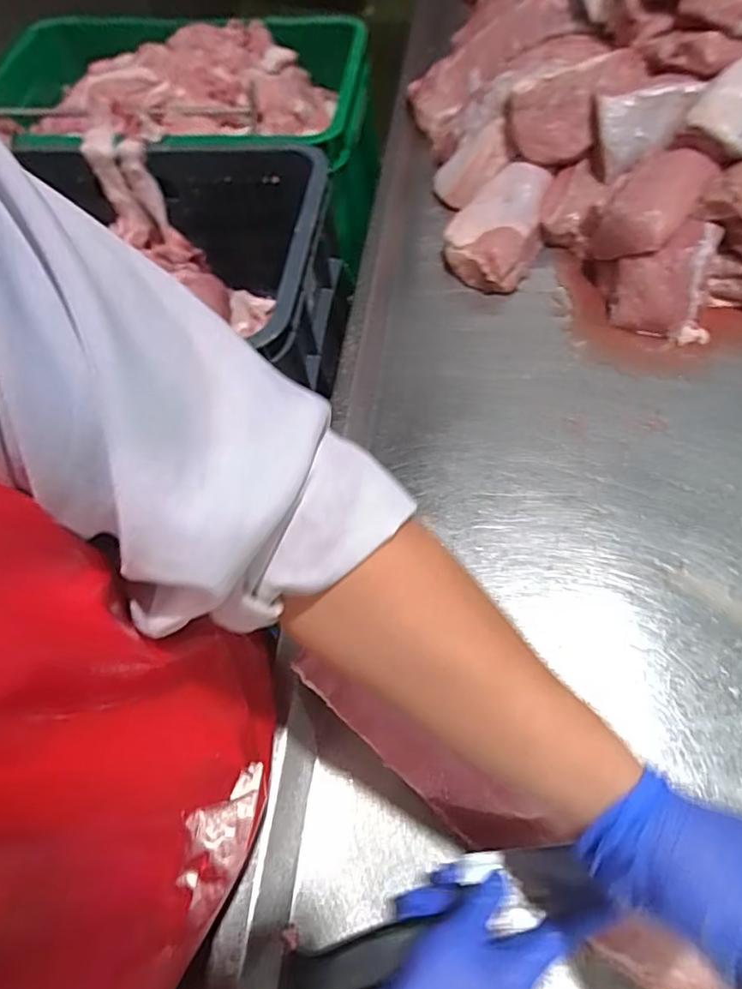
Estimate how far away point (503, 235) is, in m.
0.816
